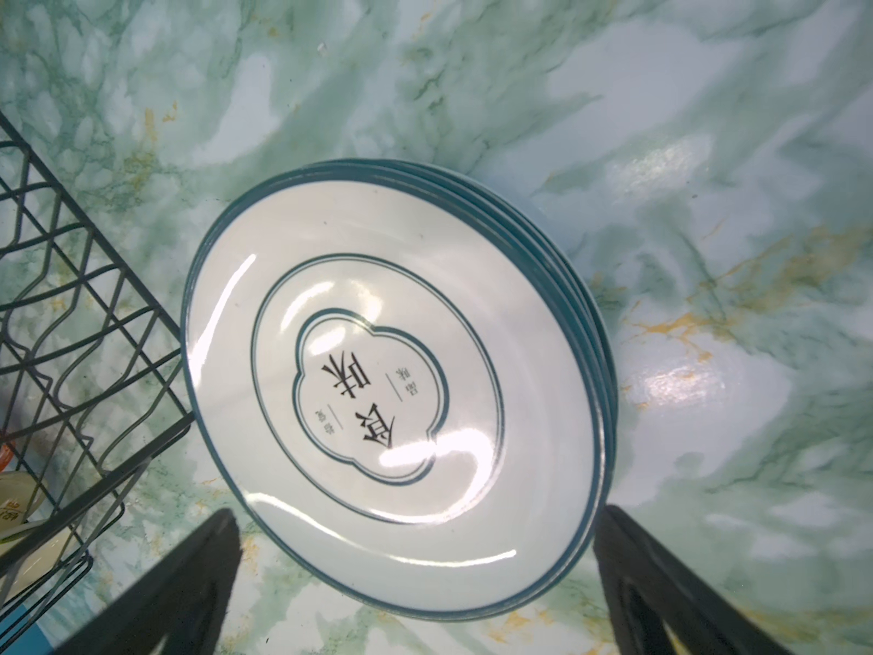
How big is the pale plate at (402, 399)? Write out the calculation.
Actual span ≈ 17.4 cm
Edge pixels: (182, 315), (609, 467)
Span in pixels = √((609 − 182)² + (467 − 315)²) = 453 px
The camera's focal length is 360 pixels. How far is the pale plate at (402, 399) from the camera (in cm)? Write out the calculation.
Distance = focal length × actual span ÷ span in pixels = 360 × 17.4 ÷ 453 = 13.8 cm
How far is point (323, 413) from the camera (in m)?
0.16
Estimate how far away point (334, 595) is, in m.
0.26
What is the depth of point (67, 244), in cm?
24.8
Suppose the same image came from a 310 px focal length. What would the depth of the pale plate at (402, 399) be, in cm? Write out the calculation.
Distance = focal length × actual span ÷ span in pixels = 310 × 17.4 ÷ 453 = 11.9 cm
